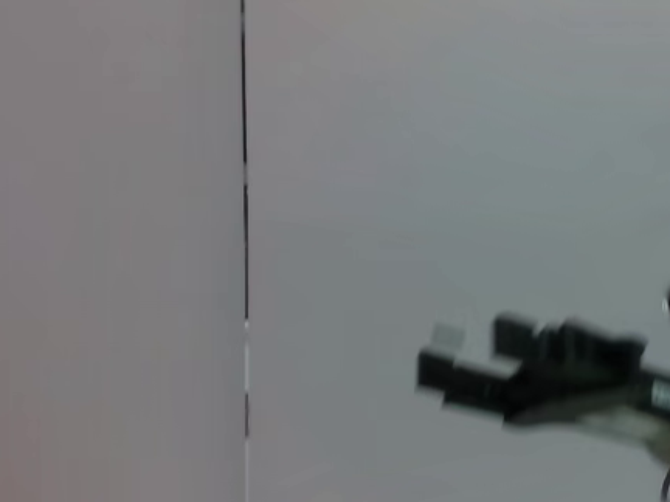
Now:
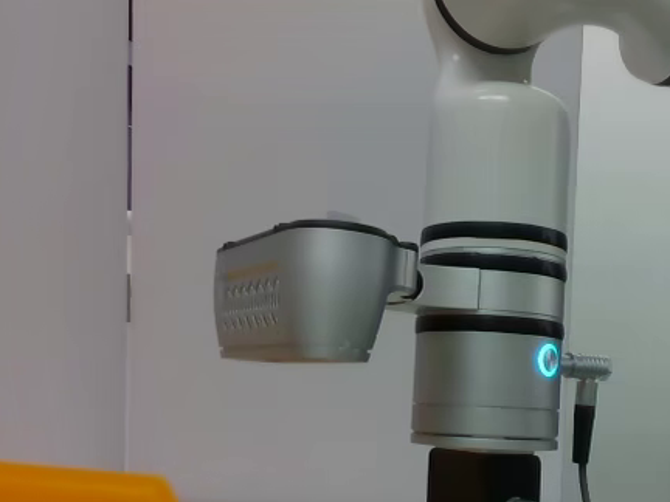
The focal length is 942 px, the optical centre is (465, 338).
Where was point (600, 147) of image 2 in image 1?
out of view
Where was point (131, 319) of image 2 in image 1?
[249, 435]
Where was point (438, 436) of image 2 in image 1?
moved
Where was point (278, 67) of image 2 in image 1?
[384, 189]
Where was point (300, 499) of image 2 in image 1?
out of view
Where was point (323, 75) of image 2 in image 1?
[427, 193]
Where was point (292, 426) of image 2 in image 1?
out of view
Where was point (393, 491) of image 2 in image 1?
out of view
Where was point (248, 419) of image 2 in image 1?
out of view
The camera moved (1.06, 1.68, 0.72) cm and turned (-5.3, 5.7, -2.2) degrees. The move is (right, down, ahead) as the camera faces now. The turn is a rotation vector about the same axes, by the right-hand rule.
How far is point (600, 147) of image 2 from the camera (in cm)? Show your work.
In image 1: out of view, so can't triangulate
Depth ≈ 263.5 cm
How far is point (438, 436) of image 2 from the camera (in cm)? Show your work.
In image 1: it moved, so can't triangulate
Depth ≈ 37.6 cm
